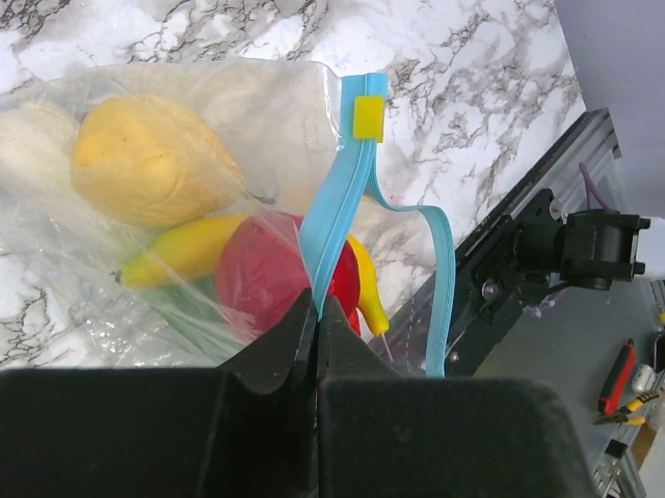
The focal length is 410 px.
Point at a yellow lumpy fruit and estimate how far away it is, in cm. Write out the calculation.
Position in the image: (144, 161)
Endpoints: (77, 134), (240, 198)
Apparent span = sqrt((240 - 77)^2 + (198 - 134)^2) = 175 px
Actual span: about 9.4 cm
Distance = focal length * actual span / apparent span = 410 * 9.4 / 175 = 22.0 cm
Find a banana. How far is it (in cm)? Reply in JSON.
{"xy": [192, 249], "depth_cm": 21.4}
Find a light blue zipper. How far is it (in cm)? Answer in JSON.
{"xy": [338, 208], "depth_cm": 13.1}
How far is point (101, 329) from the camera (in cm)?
29.3
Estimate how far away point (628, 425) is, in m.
0.757
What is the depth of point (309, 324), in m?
0.109
